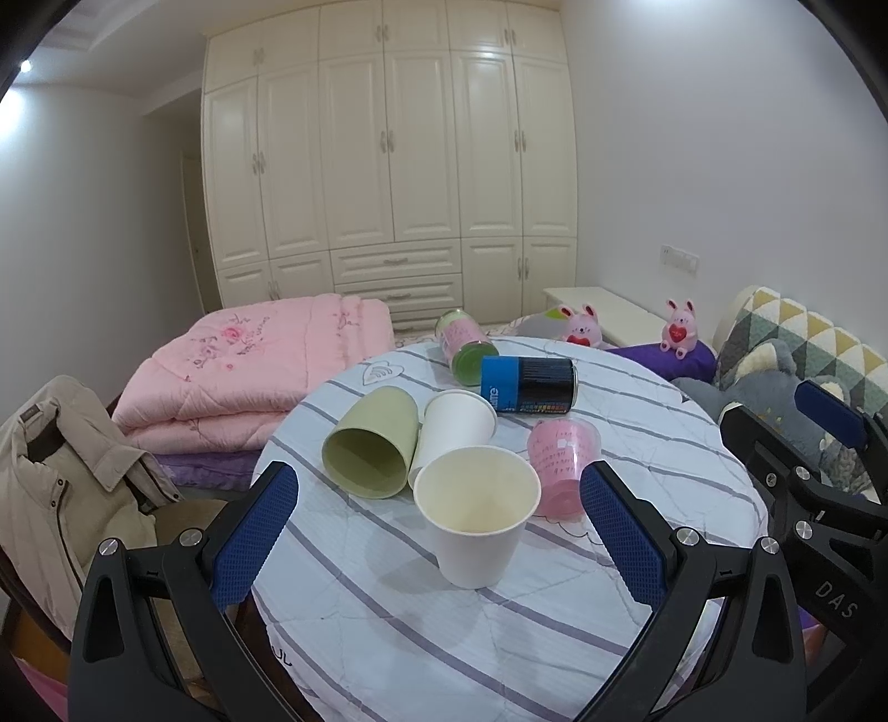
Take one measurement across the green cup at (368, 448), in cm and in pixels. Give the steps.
Actual span ≈ 10.9 cm
Endpoints: (356, 496), (384, 386)
Span in the image = sqrt((384 - 356)^2 + (496 - 386)^2) = 114 px
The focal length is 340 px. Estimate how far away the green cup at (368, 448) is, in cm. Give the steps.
Distance from the camera = focal length * actual span / span in the image = 340 * 10.9 / 114 = 32.5 cm
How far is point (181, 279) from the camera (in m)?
2.597
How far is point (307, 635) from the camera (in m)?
0.162
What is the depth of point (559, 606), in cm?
17.8
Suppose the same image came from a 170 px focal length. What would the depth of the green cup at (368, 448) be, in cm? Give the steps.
Distance from the camera = focal length * actual span / span in the image = 170 * 10.9 / 114 = 16.3 cm
